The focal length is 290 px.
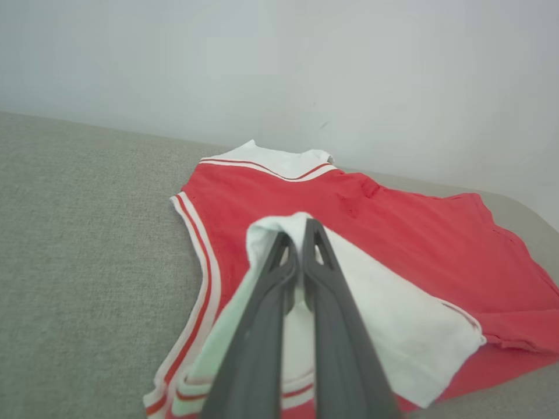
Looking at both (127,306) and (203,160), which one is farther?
(203,160)

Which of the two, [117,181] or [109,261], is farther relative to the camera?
[117,181]

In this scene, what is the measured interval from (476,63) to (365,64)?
23.6 cm

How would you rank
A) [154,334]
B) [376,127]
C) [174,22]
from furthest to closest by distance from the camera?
[376,127], [174,22], [154,334]

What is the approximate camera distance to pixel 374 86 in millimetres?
515

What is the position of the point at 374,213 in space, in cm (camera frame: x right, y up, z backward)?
(12.1, -0.6, -35.3)

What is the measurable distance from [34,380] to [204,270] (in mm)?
102

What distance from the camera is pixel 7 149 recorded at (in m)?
0.250

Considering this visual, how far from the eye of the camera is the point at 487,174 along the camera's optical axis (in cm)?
72.3

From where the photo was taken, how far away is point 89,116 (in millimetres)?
456

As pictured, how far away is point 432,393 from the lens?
0.132 meters

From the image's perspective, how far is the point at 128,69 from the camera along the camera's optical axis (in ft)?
1.403

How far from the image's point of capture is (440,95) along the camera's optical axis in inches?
21.71

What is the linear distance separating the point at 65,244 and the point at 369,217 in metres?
0.293

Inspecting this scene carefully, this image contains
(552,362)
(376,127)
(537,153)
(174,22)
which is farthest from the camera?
(537,153)

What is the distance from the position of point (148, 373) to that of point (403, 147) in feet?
2.043

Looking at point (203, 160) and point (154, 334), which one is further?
point (203, 160)

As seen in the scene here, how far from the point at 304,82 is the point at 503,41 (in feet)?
1.287

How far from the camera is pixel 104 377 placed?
0.462 ft

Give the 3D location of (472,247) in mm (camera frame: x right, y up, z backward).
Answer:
(256, -49, -354)

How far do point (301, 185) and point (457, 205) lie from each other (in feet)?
0.927

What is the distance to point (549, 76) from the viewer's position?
0.567 metres

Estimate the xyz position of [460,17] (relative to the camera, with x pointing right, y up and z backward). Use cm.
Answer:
(30.9, 32.9, -46.3)
